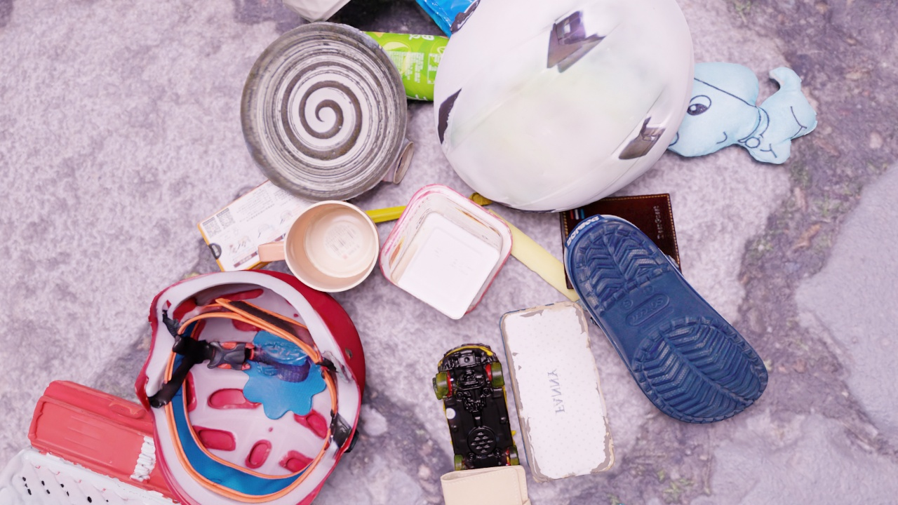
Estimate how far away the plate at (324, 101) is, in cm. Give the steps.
Opposite edges: (324, 22), (324, 200)
True size parallel to the image plane ≈ 18.1 cm
Size in the image = 200 - 22 = 178 px
Focal length ≈ 640 px
Depth = focal length · true size / size in the image = 640 · 18.1 / 178 = 65.1 cm
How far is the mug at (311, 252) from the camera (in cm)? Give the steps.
Opposite edges: (258, 247), (379, 247)
True size parallel to the image plane ≈ 11.7 cm
Size in the image = 379 - 258 = 121 px
Depth = focal length · true size / size in the image = 640 · 11.7 / 121 = 61.9 cm
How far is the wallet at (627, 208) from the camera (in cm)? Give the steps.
Opposite edges: (562, 237), (675, 230)
True size parallel to the image plane ≈ 11.9 cm
Size in the image = √((675 - 562)² + (237 - 230)²) = 113 px
Depth = focal length · true size / size in the image = 640 · 11.9 / 113 = 67.4 cm
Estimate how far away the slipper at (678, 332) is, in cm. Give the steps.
Opposite edges: (571, 230), (737, 414)
True size parallel to the image plane ≈ 24.2 cm
Size in the image = √((737 - 571)² + (414 - 230)²) = 248 px
Depth = focal length · true size / size in the image = 640 · 24.2 / 248 = 62.5 cm
